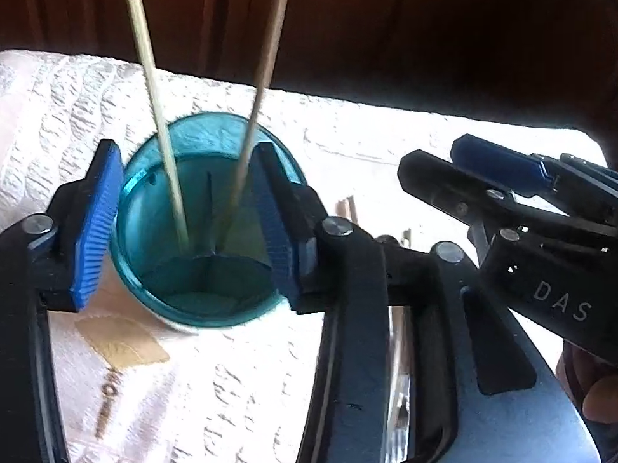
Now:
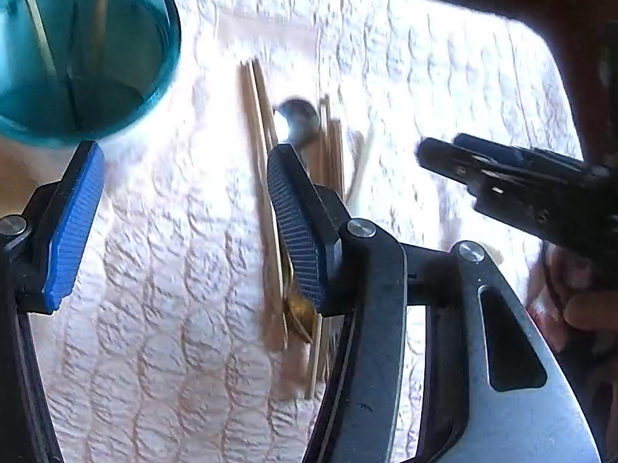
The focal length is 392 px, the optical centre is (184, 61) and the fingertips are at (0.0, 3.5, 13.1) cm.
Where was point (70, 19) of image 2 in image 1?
[205, 189]
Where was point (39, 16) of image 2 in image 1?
[177, 185]
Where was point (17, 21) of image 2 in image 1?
[155, 190]
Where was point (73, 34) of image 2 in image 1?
[210, 206]
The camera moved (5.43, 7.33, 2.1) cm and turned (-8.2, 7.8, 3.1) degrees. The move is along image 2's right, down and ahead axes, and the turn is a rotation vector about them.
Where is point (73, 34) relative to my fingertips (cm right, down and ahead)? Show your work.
Same point in image 1: (210, 206)
Lens distortion: small
With the camera's turn undone = (210, 206) rotated by (8.2, -7.8, -3.1) degrees = (163, 145)
Shift in y = 145 - 34 = 111 px
Pixels from centre = 145 - 61 = 84 px
Depth = (focal length * move down - pixels from centre * move ahead) / shift = (392 * 7.33 - 84 * 2.1) / 111 = (2873.36 - 176.4) / 111 = 2696.96 / 111 = 24.3 cm
Right of the camera ≈ -7.0 cm
Down from the camera ≈ -1.7 cm
From the fingertips = (right, down, depth) - fingertips = (-7.0, -1.7, 24.3) - (0.0, 3.5, 13.1) = (-7.0, -5.2, 11.2) cm
Between the fingers? no
